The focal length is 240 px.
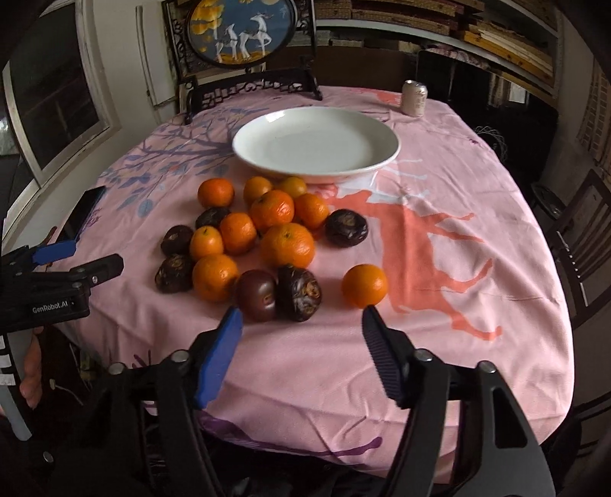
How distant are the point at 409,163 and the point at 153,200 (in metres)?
0.392

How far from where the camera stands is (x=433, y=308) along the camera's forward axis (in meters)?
0.174

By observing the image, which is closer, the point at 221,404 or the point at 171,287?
the point at 221,404

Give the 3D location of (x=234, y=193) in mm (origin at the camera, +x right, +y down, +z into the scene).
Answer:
(-86, -71, 285)

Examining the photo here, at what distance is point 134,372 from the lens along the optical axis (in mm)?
64

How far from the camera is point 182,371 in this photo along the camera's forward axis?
0.064 meters

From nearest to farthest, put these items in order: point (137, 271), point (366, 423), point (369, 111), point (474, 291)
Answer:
point (366, 423) < point (474, 291) < point (137, 271) < point (369, 111)

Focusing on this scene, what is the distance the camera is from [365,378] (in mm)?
140

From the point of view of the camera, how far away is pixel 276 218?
0.212 meters

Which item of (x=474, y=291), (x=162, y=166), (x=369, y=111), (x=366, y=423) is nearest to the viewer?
(x=366, y=423)

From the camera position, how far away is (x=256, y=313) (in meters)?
0.161

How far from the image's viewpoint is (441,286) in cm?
18.7

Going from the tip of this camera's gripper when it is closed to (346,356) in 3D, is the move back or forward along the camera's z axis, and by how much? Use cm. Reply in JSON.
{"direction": "forward", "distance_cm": 2.3}

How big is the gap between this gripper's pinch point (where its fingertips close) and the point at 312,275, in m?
0.055

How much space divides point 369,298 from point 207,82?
1.643m

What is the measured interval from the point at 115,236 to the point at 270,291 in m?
0.263

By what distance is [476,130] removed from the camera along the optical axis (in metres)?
0.881

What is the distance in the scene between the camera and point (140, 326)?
160mm

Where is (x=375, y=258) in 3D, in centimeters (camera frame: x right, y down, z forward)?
(6.9, 0.8, 21.6)

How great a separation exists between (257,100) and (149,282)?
59.1 cm

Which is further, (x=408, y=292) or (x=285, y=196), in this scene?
(x=285, y=196)

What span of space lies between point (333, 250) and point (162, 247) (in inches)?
7.04

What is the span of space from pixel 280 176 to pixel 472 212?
0.251 meters

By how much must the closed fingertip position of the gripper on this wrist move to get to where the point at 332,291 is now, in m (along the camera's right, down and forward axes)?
(0.025, -0.001, 0.067)

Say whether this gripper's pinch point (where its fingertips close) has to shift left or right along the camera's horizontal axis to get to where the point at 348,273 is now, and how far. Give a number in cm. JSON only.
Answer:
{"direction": "right", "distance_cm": 3.5}

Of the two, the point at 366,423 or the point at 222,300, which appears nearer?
the point at 366,423

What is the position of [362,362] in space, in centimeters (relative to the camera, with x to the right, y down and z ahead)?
(4.2, 8.0, 14.9)
